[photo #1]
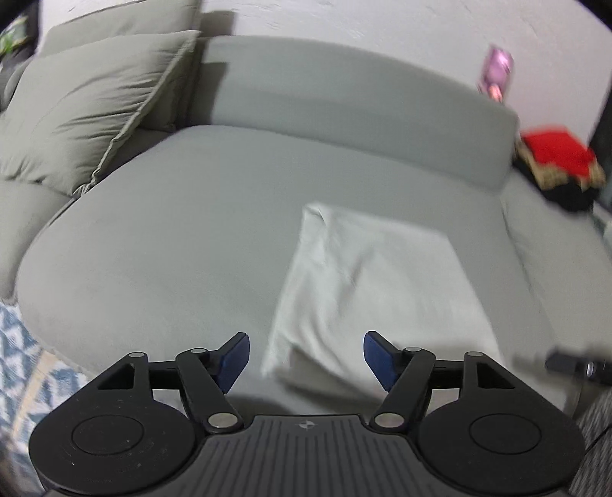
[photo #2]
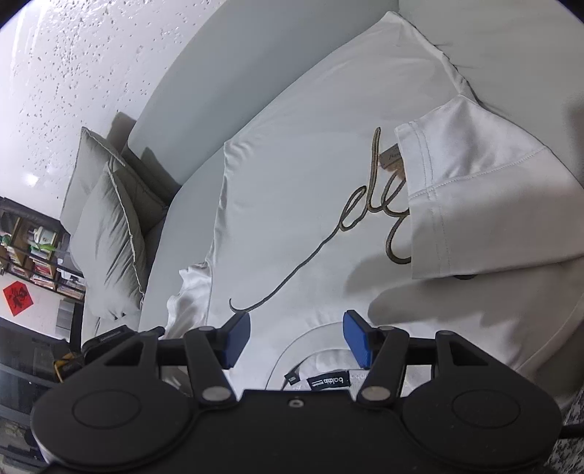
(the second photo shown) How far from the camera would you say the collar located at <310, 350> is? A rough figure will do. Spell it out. One hundred eighty-eight millimetres.
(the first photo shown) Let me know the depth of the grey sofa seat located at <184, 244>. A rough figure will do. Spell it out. Three hundred fifteen millimetres.
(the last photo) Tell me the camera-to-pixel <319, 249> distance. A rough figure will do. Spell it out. Two hundred thirty-eight millimetres.
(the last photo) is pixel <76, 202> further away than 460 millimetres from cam Yep.
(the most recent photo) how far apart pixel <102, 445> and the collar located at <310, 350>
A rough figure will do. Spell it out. One hundred sixty-seven millimetres.
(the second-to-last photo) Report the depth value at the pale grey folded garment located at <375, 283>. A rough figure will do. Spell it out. Two hundred ninety-seven millimetres.
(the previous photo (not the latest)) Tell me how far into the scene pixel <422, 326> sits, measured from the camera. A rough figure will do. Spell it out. Two hundred fifty-nine millimetres.
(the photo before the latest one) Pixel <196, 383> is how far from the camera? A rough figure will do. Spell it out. Seventy-four millimetres.
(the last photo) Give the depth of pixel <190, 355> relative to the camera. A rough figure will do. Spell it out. Seventy-four millimetres.
